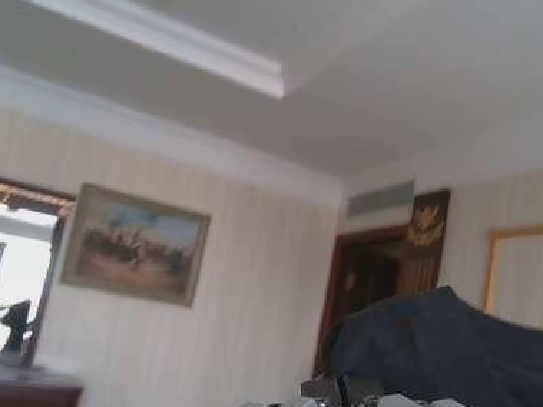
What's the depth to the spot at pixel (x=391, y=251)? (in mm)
Roughly 3558 mm
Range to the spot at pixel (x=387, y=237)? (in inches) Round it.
Roughly 136 in
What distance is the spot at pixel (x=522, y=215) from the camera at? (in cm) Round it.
Roughly 255 cm
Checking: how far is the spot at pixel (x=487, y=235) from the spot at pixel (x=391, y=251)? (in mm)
Roughly 913 mm
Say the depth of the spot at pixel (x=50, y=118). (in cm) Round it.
Roughly 339 cm
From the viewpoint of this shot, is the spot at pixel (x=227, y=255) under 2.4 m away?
No
